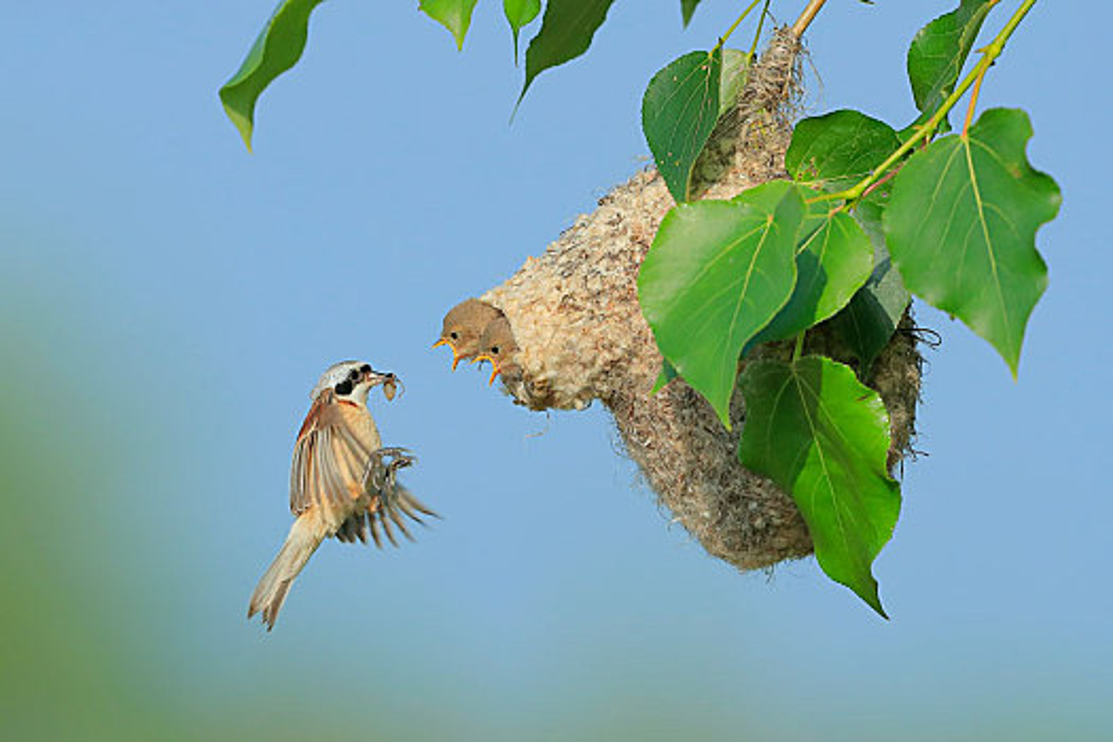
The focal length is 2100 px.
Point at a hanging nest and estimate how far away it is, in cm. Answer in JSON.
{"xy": [626, 357], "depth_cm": 86.3}
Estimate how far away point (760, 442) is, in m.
0.741
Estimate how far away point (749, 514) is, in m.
0.849
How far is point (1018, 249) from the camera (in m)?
0.638
